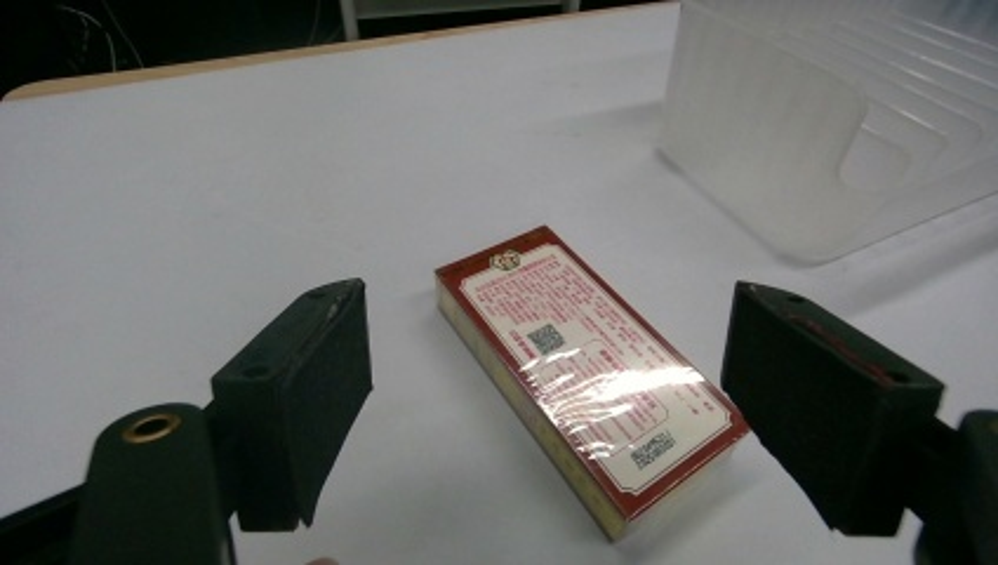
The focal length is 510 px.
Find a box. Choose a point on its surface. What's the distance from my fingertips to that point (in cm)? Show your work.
Where the fingertips would meet: pixel (542, 316), depth ≈ 11.4 cm
Box: pixel (589, 373), depth ≈ 18.3 cm
Forward = object depth - fingertip depth = 18.3 - 11.4 = 6.9 cm
Right of the fingertips ≈ 2.3 cm
Down from the fingertips ≈ 2.5 cm
Straight-line distance = sqrt(forward^2 + right^2 + down^2) = sqrt(6.9^2 + 2.3^2 + 2.5^2) = 7.7 cm
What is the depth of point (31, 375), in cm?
20.2
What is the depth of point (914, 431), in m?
0.067
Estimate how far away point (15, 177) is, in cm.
28.8
